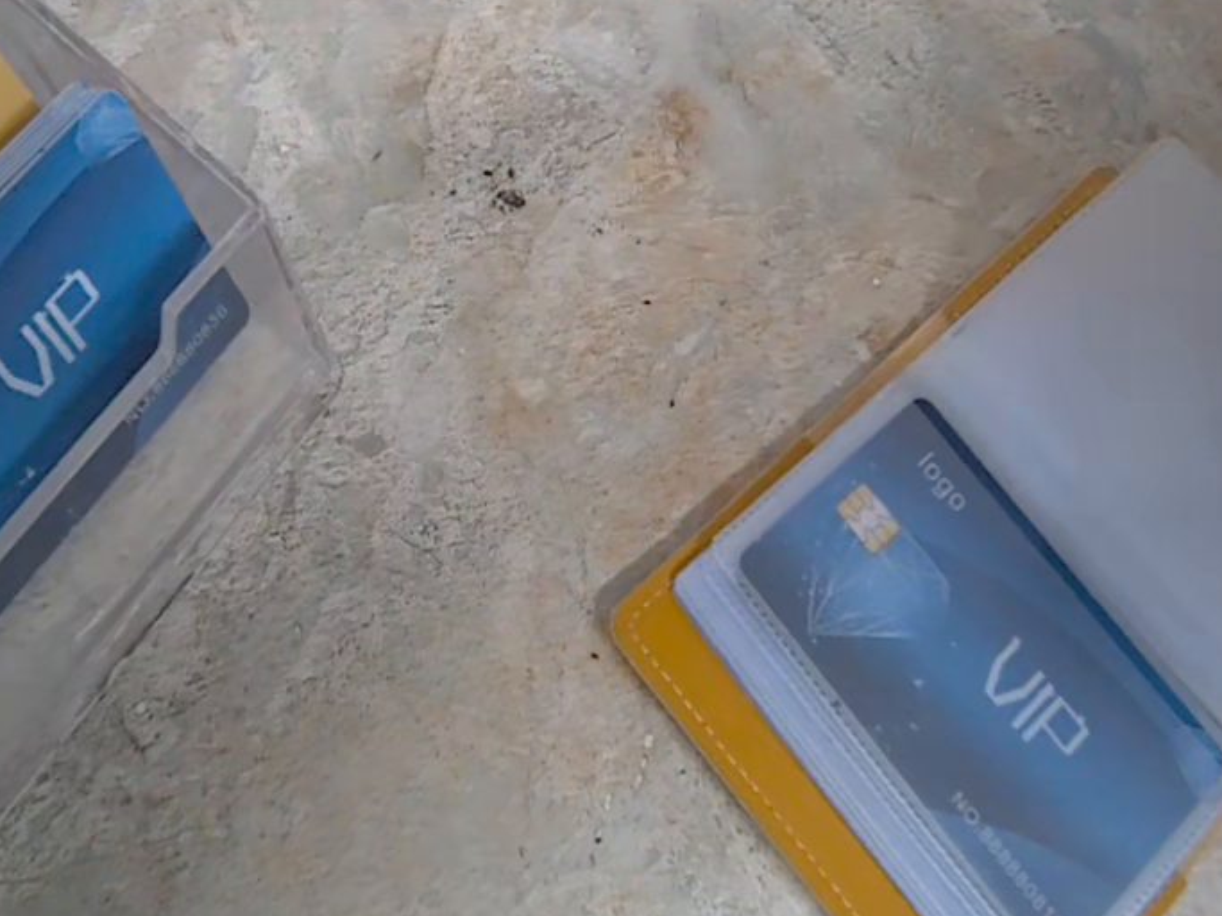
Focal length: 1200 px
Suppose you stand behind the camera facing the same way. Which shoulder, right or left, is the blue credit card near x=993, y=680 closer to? Right
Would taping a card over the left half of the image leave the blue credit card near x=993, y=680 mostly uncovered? Yes
